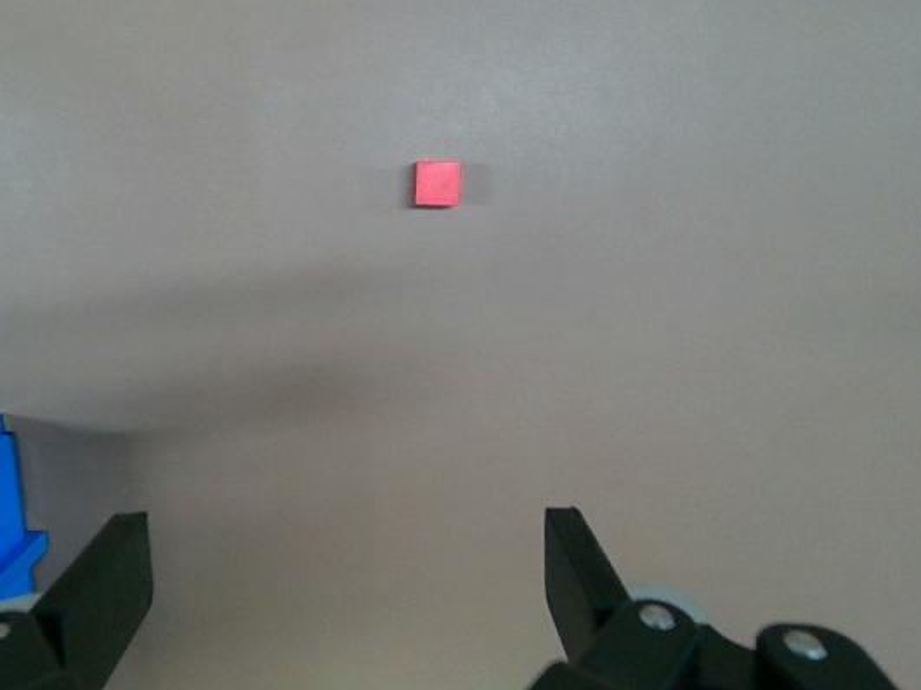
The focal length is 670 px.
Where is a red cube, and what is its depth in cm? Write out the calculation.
Pixel: (436, 175)
Edge pixels: (415, 183), (460, 183)
Size in the image = 460 - 415 = 45 px
True size ≈ 3.6 cm
Distance from the camera = focal length × true size / size in the image = 670 × 3.6 / 45 = 53.6 cm
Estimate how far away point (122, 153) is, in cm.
56.9
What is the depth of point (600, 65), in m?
0.550
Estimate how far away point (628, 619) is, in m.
0.105
